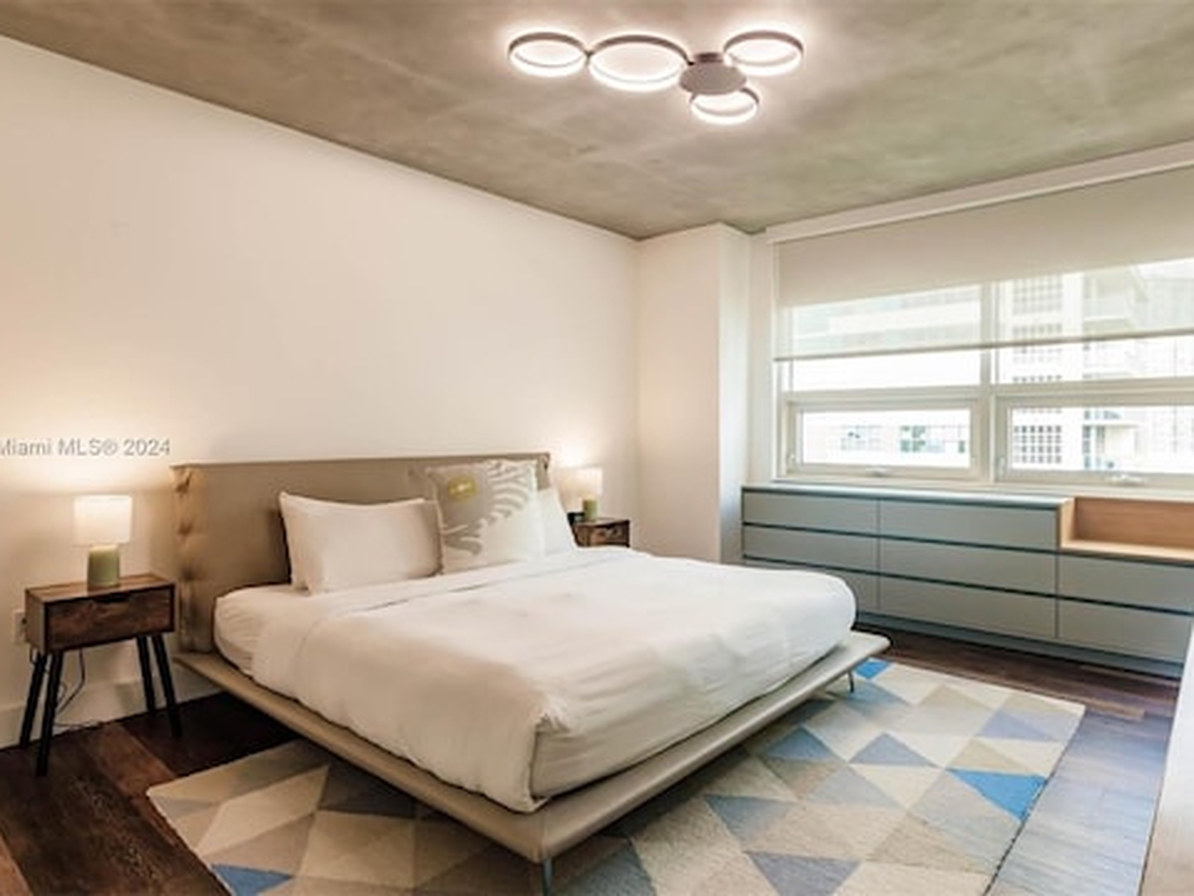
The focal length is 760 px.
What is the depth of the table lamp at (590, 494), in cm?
462.9
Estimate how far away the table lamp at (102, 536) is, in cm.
269.5
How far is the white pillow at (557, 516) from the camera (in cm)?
393.8
